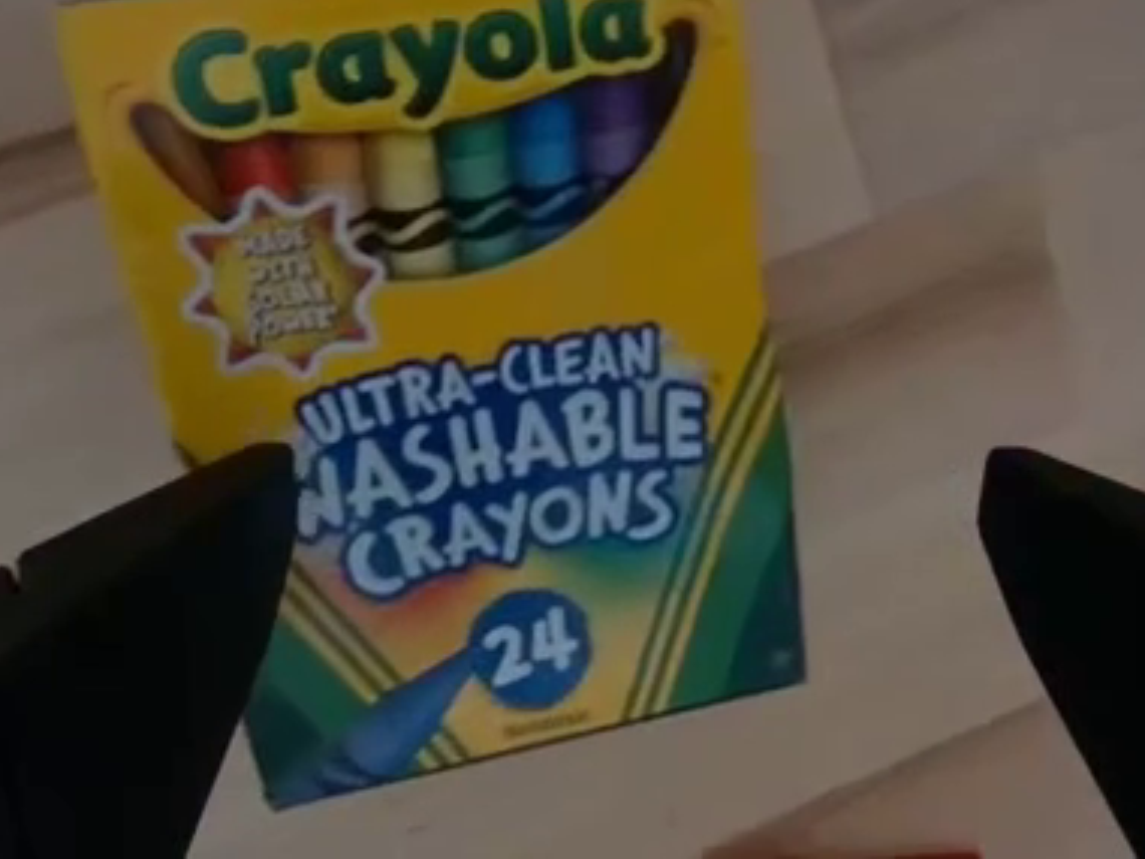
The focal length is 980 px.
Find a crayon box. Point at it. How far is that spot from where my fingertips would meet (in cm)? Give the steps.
Where the fingertips would meet: pixel (655, 498), depth ≈ 11.0 cm
Crayon box: pixel (453, 317), depth ≈ 10.4 cm
Ahead = object depth - fingertip depth = 10.4 - 11.0 = -0.6 cm
Right of the fingertips ≈ -2.2 cm
Down from the fingertips ≈ -2.0 cm
Distance = √(ahead² + right² + down²) = √((-0.6)² + (-2.2)² + (-2.0)²) = 3.0 cm
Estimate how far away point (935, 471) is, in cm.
15.1
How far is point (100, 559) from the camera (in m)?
0.074
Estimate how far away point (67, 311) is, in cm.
12.2
